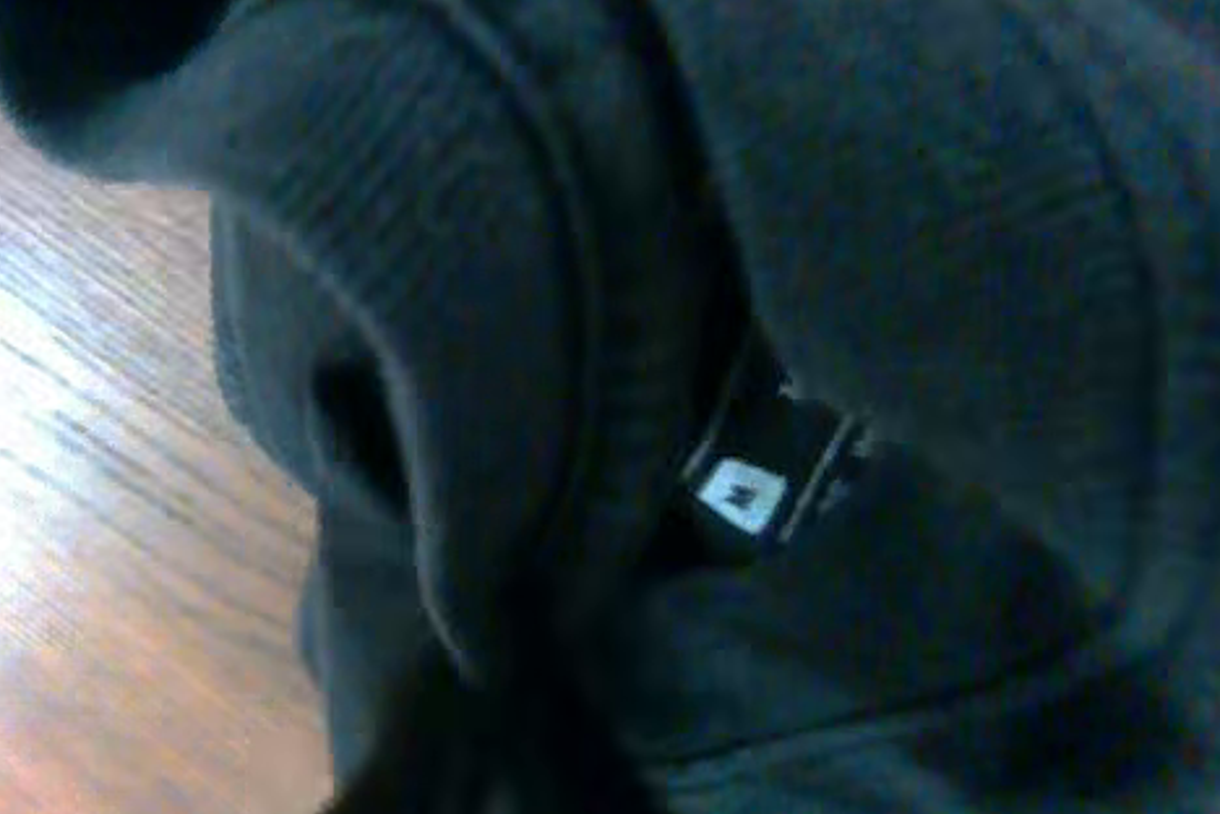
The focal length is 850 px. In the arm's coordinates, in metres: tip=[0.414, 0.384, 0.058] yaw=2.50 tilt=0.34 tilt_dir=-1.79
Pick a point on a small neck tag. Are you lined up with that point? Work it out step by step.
Small neck tag: at (762, 486)
Spot straight below the gripper: (544, 514)
Error right in the image ~ 0.036 m
Error up in the image ~ 0.012 m
Image right, in the arm's axes = (cos(yaw), sin(yaw)) = (cos(2.50), sin(2.50)) = (-0.801, 0.598)
Image up, in the arm's axes = (-sin(yaw), cos(yaw)) = (-0.598, -0.801)
Move = error right * image right + error up * image up = 0.036 * (-0.801, 0.598) + 0.012 * (-0.598, -0.801) = (-0.036, 0.012) m
Goal = tip + move = (0.414, 0.384) + (-0.036, 0.012) = (0.378, 0.396) m
Length of the move = sqrt((-0.036)**2 + 0.012**2) = 0.038 m
Lined up (within 0.02 m)? 0.038 >= 0.02, so no
